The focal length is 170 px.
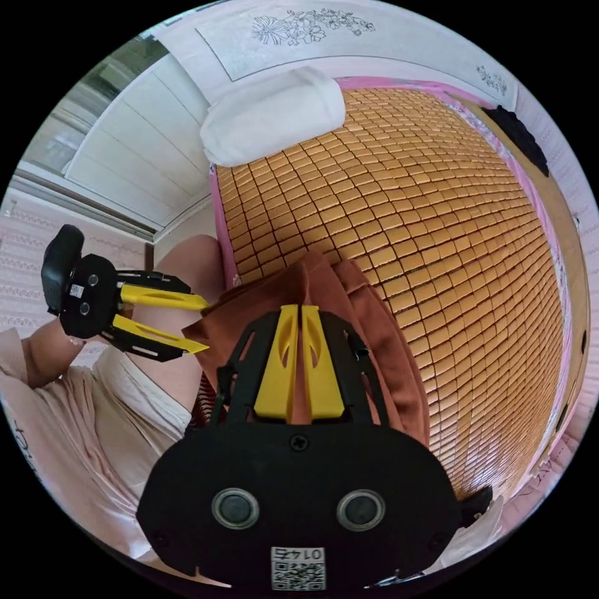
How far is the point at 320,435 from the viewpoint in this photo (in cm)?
4.6

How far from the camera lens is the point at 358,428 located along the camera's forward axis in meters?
0.047

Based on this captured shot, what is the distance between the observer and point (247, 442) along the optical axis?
0.044 metres

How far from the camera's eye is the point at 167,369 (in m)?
0.234

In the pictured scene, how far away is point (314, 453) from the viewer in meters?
0.041

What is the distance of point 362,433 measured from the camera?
0.045 meters
